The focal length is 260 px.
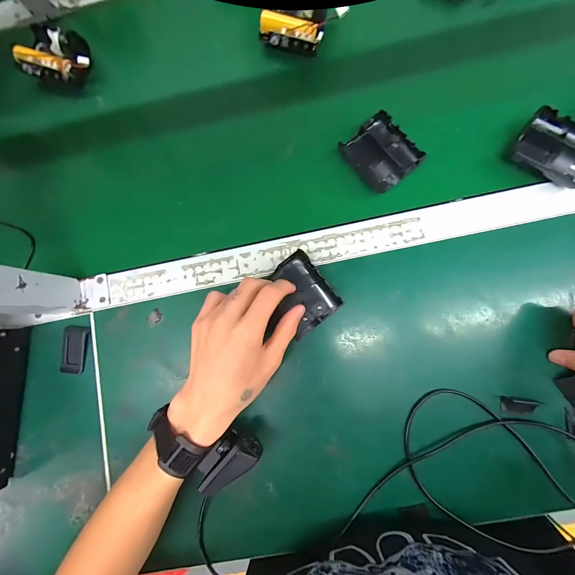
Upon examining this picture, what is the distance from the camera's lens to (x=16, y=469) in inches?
12.11

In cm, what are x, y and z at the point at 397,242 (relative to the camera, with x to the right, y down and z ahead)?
(12.9, -5.3, 31.2)

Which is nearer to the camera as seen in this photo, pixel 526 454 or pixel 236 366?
pixel 236 366

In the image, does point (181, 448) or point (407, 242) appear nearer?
point (181, 448)

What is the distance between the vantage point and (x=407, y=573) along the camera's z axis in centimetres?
20.6

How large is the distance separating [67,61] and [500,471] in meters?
0.708

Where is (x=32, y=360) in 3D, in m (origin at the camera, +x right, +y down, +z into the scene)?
(-0.315, 0.090, 0.324)

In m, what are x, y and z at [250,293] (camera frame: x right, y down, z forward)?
(-0.034, 0.006, 0.242)

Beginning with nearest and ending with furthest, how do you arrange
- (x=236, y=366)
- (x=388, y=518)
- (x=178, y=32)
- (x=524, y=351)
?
1. (x=236, y=366)
2. (x=388, y=518)
3. (x=524, y=351)
4. (x=178, y=32)

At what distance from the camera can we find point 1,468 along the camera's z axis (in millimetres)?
294

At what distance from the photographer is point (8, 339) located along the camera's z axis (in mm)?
301

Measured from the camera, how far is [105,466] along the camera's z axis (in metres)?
0.300

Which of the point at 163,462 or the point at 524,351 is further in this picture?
the point at 524,351

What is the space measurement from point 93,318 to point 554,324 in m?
0.532

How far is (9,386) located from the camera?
303mm

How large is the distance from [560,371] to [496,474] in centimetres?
12.7

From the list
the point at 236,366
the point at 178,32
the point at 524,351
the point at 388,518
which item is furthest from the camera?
the point at 178,32

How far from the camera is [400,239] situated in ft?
1.024

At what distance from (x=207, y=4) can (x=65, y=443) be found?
3.201 ft

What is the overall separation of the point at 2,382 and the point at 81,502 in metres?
0.164

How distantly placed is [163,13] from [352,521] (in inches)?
40.04

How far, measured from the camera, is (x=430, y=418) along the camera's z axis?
304mm

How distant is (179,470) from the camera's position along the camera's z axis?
227 millimetres
